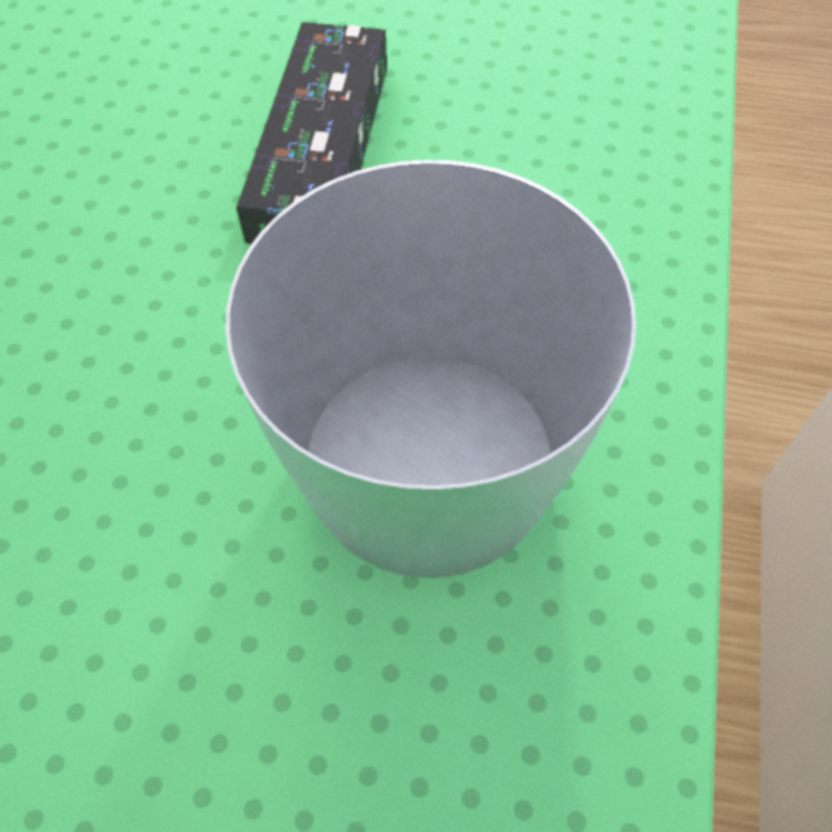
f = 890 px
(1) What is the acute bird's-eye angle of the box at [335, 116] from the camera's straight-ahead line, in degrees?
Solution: 10°.
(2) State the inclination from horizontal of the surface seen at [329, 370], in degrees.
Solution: 80°.
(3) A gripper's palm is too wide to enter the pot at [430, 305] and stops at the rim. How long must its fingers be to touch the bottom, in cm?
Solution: 11.6 cm.
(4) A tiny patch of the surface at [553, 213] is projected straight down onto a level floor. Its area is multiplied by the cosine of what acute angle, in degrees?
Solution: 87°.
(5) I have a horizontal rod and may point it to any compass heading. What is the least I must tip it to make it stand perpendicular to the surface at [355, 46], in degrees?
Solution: 90°.
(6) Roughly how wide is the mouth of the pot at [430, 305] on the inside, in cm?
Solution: 14.4 cm.
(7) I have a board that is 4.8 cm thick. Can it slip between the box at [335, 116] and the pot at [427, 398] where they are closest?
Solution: Yes.
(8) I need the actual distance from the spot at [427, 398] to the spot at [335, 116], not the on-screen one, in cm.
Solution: 18.3 cm.
